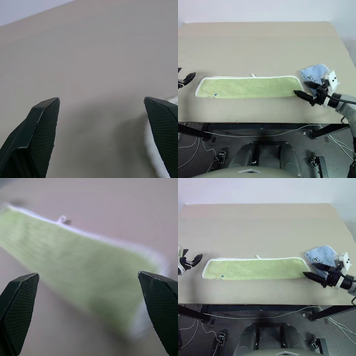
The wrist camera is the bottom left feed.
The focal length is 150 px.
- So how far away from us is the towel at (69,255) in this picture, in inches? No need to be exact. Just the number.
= 8
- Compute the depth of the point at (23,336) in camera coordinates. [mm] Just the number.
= 71
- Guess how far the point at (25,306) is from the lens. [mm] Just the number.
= 74
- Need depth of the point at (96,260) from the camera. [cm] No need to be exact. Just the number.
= 19
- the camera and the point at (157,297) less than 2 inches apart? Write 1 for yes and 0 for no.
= 0
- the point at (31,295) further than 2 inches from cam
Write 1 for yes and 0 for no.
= 1
